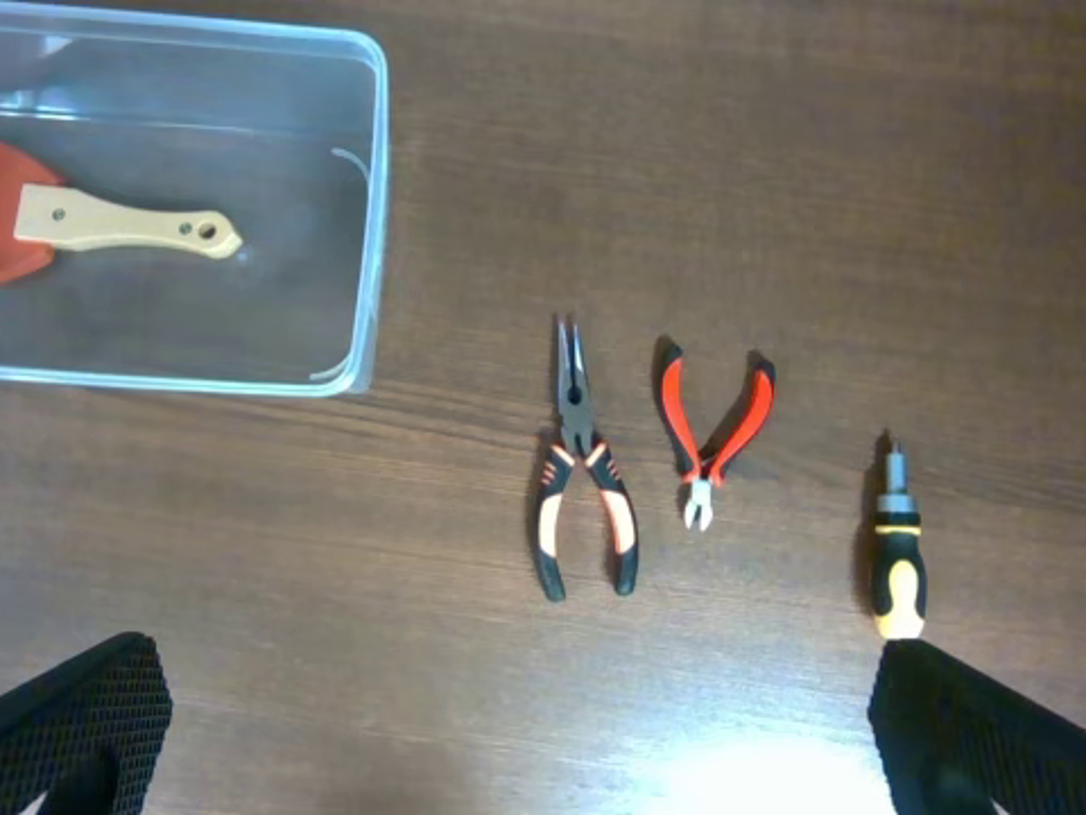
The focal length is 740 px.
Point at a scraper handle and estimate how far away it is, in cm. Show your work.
Pixel: (75, 222)
Edges: (19, 211), (240, 246)
Size in the image = √((240 - 19)² + (246 - 211)²) = 224 px
True size ≈ 13.0 cm
Depth = focal length · true size / size in the image = 740 · 13.0 / 224 = 42.9 cm
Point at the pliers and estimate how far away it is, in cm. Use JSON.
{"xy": [582, 444], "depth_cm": 44.3}
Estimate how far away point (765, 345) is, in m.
0.46
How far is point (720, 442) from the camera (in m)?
0.46
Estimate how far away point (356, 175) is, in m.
0.46
